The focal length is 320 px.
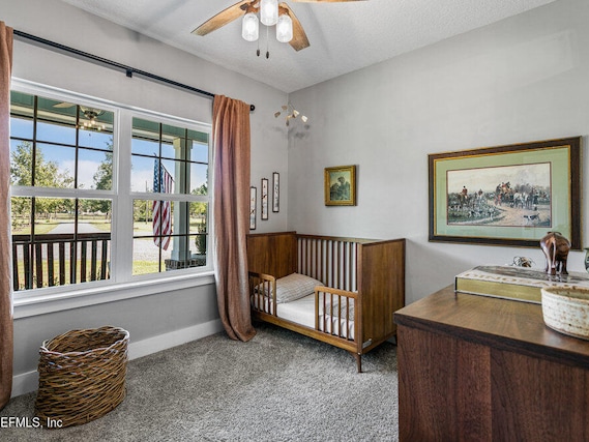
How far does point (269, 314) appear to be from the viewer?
309cm

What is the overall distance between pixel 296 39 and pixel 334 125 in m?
1.59

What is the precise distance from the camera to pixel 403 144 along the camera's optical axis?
10.1ft

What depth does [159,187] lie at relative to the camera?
2899mm

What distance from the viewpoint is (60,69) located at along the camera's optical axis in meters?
2.22

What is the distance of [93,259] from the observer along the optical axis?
2533 mm

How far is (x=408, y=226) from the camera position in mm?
3042

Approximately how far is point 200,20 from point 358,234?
7.89 ft

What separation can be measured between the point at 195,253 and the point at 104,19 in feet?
6.93

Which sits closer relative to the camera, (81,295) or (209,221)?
(81,295)

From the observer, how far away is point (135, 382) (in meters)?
2.23

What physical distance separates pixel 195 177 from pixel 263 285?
1.29 metres

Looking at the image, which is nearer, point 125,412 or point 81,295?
point 125,412

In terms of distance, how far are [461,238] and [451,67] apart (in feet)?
4.82

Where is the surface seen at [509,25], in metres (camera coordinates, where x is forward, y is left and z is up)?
(2.54, -1.66, 1.51)

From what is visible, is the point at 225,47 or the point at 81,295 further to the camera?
the point at 225,47

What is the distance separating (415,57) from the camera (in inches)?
118

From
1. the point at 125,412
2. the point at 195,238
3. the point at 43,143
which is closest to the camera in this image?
the point at 125,412

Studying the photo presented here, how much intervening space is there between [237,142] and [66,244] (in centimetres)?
174

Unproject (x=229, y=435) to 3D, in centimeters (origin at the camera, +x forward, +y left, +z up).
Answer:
(173, 36, -117)

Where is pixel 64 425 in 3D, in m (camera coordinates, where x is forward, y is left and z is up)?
(1.75, 1.30, -1.16)

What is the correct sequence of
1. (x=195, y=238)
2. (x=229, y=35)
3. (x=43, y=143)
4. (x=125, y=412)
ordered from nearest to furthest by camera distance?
(x=125, y=412)
(x=43, y=143)
(x=229, y=35)
(x=195, y=238)

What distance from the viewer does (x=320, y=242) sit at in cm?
361
